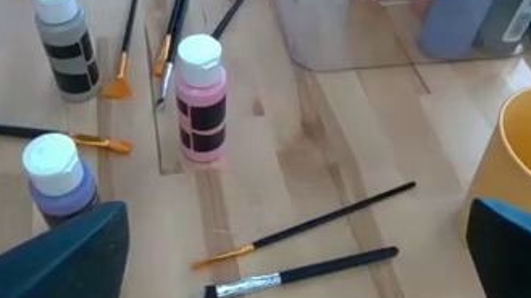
Relative to the pink bottle at <202, 71>, is the purple bottle at <62, 182> on the left or the right in the image?
Left.
Looking at this image, is the pink bottle at <202, 71> narrow enough for a gripper whose fingers open to 1.4 cm?
No.
Getting the grey-labelled bottle at <62, 26> to the pink bottle at <202, 71> means moving it which way on screen, right or left?
Right.
